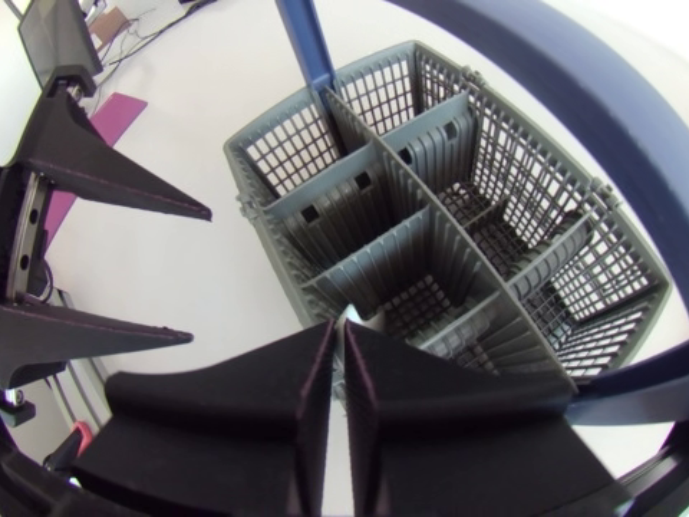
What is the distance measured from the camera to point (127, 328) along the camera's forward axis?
0.090 metres

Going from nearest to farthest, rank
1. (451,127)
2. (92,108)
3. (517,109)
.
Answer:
(517,109), (451,127), (92,108)

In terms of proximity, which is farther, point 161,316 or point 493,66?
point 493,66

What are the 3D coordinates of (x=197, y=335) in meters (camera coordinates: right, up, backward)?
(-0.135, -0.072, -0.275)

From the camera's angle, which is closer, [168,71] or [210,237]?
[210,237]

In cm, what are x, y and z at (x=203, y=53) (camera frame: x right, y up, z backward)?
(-27.4, 39.1, -49.5)

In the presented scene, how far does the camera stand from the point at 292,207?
0.584 feet

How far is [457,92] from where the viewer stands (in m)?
0.185

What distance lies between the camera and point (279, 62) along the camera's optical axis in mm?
407

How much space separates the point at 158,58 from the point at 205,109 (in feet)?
1.244

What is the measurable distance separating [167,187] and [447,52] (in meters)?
0.387

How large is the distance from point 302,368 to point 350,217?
152mm

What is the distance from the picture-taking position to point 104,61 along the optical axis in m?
0.757

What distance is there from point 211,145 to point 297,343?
0.364 m

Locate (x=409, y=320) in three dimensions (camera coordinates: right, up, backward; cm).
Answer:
(4.8, -4.6, -23.3)

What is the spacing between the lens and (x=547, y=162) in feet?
0.499

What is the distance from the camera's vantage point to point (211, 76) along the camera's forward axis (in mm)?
442

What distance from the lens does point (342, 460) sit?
21.0cm

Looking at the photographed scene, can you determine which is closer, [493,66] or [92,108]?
[493,66]

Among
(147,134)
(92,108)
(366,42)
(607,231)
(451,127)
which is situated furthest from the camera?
(92,108)

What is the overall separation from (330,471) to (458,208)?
0.225 m

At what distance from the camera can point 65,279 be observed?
36.3 centimetres

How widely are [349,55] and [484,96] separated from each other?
11.00 inches
